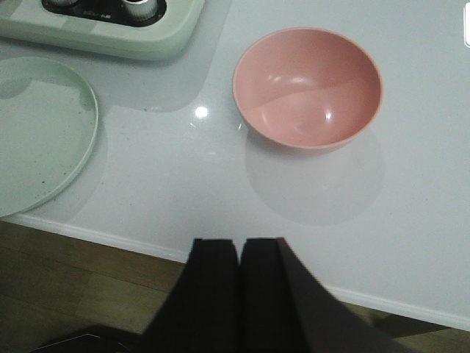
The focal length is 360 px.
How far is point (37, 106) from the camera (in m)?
0.392
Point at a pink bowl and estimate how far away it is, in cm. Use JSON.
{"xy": [307, 87], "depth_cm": 38.0}
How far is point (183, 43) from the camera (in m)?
0.384
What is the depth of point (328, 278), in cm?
31.5
